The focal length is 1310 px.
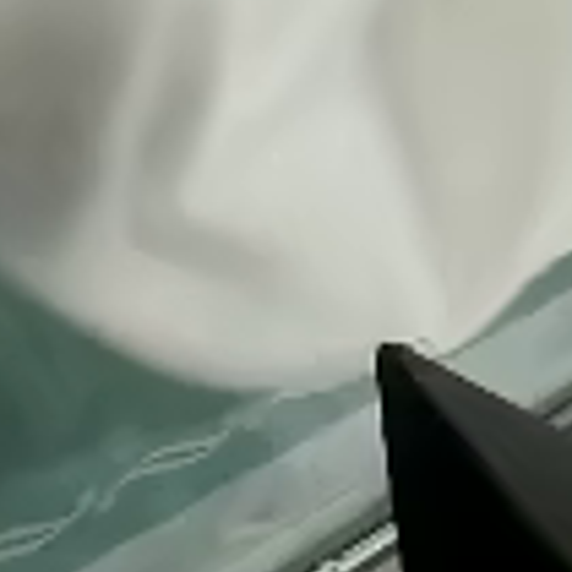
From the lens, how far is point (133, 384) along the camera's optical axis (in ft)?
0.706

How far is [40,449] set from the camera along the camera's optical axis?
0.208m

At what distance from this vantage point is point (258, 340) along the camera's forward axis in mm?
234

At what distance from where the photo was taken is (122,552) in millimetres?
246

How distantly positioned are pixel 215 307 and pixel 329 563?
0.390 feet

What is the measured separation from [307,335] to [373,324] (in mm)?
17

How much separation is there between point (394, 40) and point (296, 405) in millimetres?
83

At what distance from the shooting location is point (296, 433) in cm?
26.5

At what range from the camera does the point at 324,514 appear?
298 millimetres

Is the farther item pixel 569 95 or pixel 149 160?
pixel 569 95

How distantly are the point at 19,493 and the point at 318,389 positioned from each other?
0.071m

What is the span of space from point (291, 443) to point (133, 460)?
1.82 inches

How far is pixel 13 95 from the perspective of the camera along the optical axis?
15.7cm

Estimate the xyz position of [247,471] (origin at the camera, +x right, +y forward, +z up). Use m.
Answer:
(-0.008, 0.261, -0.036)

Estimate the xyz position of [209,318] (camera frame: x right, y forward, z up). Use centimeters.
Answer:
(-1.3, 21.8, -0.5)

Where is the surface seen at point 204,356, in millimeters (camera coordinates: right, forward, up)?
(-14, 225, -12)

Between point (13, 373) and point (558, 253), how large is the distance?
5.39 inches

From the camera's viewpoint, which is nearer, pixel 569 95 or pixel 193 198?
pixel 193 198

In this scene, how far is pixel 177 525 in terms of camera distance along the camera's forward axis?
10.03 inches

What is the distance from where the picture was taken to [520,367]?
32.6 centimetres

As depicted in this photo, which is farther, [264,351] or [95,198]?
[264,351]
